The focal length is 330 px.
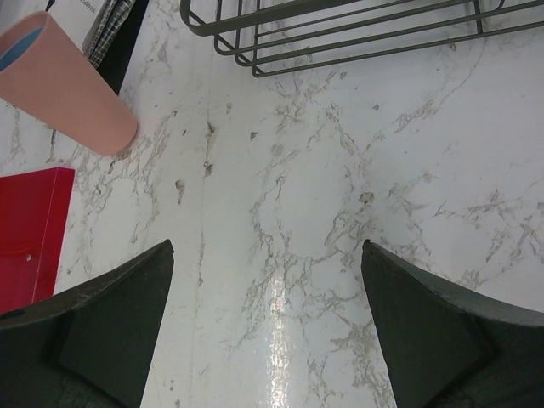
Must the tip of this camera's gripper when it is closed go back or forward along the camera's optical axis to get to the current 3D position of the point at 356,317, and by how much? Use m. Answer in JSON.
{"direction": "forward", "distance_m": 0.111}

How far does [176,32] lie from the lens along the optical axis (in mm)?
405

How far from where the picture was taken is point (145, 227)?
1.160 feet

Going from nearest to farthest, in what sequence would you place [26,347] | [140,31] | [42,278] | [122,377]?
[26,347]
[122,377]
[42,278]
[140,31]

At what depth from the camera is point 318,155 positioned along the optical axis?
0.30m

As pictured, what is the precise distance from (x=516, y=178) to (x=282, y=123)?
0.20m

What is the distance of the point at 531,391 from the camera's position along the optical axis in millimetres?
57

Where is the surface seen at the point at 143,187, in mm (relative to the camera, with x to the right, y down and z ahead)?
(-141, -19, 368)

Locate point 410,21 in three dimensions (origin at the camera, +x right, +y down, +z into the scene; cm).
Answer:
(12.6, -16.6, 29.8)

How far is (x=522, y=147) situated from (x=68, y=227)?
0.46 m

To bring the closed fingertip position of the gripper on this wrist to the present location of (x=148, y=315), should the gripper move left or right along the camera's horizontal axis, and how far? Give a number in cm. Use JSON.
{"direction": "left", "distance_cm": 4.2}

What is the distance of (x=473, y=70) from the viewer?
0.27 m

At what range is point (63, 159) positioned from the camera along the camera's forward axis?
0.43 m

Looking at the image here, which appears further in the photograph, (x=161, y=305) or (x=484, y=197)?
(x=484, y=197)

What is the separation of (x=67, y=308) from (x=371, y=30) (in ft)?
1.09

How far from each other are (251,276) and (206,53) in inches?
10.15

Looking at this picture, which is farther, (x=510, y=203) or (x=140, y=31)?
(x=140, y=31)

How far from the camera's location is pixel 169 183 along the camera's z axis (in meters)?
0.35

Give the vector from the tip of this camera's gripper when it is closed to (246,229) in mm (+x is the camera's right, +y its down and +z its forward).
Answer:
(-21, 3, 162)

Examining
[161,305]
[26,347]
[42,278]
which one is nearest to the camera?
[26,347]

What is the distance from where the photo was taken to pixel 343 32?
1.051ft

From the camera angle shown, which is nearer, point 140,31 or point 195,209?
point 195,209

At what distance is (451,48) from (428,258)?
18.1 centimetres

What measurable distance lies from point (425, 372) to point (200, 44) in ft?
1.30

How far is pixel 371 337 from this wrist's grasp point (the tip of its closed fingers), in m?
0.15

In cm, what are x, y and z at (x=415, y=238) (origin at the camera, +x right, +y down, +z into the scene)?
(11.3, 2.6, 25.7)

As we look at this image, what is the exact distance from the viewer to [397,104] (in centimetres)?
28.6
